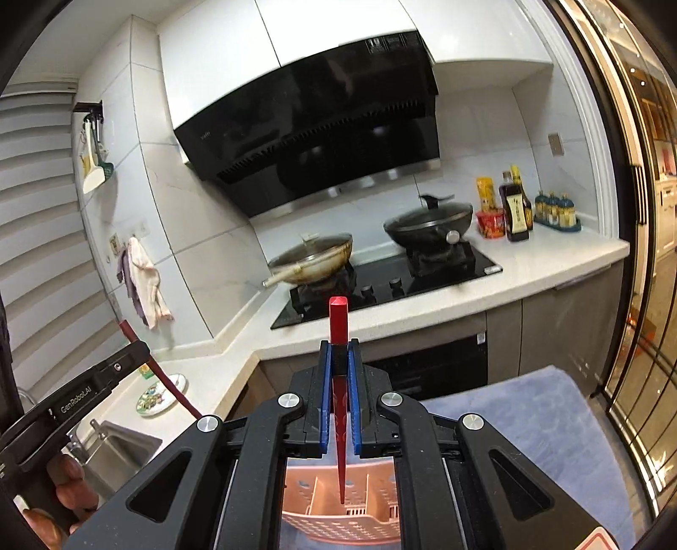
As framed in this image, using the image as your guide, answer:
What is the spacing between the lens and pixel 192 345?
786 millimetres

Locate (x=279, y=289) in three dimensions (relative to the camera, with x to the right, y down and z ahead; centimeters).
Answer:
(-29.3, 2.4, 124.6)

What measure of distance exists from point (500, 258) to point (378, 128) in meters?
0.635

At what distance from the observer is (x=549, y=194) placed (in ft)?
2.659

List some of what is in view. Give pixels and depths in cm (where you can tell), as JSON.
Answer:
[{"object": "bright red chopstick", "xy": [339, 317], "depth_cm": 11.1}, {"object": "blue-grey cloth", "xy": [550, 423]}, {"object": "maroon chopstick", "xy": [163, 378]}]

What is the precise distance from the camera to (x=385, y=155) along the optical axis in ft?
3.085

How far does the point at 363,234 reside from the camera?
1175 mm

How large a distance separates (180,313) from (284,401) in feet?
2.795

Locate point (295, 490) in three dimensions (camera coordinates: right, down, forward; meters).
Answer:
(-0.059, 0.271, 0.261)

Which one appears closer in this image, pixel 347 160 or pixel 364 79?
pixel 364 79

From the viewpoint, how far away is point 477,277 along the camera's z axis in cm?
69.3

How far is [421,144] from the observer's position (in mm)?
891

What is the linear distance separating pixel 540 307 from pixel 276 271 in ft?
2.756

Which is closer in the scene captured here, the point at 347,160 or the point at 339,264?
the point at 339,264

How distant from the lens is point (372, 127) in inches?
33.23

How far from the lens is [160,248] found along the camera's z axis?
2.214 ft

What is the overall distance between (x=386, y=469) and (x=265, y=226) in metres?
1.173

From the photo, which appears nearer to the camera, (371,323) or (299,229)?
(371,323)
